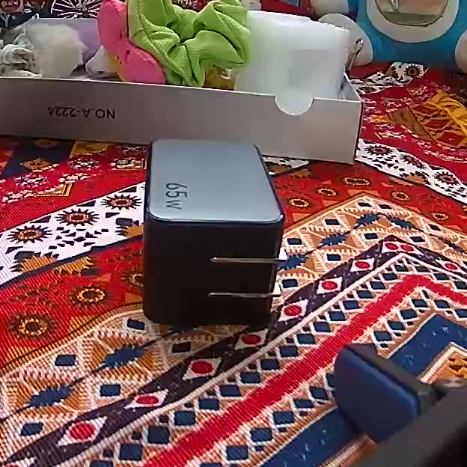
<question>Does the black charger fail to be farther from the lens than the green scrunchie?</question>
<answer>Yes.</answer>
<question>Which direction word would mislead someone about where the black charger is relative to the white sponge, left or right?</question>
<answer>Right.</answer>
<question>Knock the black charger into the white sponge: which way does the white sponge go on camera, right or left?</question>
<answer>Right.</answer>
<question>By the rule that equal-sized things look smaller with distance, which of two equal-sized objects at these positions would seem smallest, the green scrunchie or the black charger?</question>
<answer>The green scrunchie.</answer>
